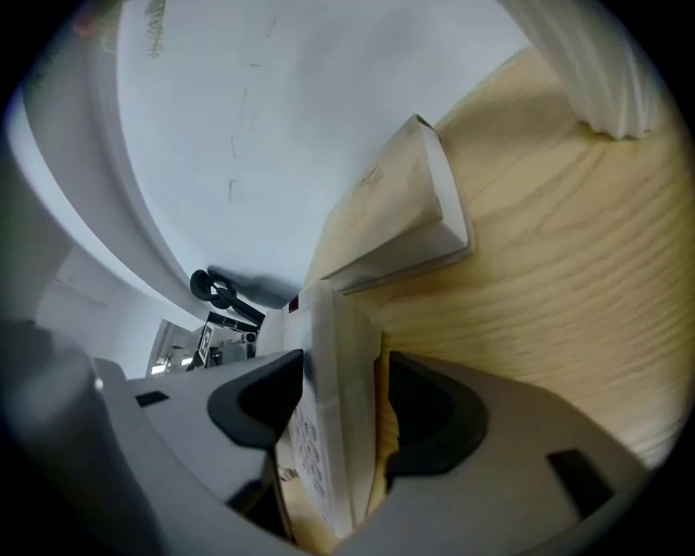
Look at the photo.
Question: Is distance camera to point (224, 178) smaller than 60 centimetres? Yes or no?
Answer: yes

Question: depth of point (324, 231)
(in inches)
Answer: Close to 10.4 inches.

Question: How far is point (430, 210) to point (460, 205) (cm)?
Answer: Close to 4.4 centimetres.

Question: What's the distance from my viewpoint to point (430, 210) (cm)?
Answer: The depth is 7.4 centimetres.

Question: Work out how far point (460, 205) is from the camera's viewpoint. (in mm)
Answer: Depth: 94 millimetres.

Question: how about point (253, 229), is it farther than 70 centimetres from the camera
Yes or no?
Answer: no

